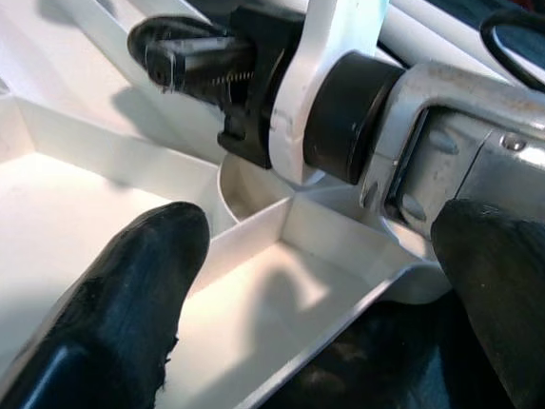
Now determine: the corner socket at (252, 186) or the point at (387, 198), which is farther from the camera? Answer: The corner socket at (252, 186).
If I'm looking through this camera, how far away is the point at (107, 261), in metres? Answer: Around 0.069m.
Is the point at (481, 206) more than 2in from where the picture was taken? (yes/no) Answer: Yes.
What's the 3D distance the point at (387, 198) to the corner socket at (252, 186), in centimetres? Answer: Around 8.4cm.
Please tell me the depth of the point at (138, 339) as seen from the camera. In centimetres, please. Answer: Around 6.6cm.
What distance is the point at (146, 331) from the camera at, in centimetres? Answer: Around 6.9cm.
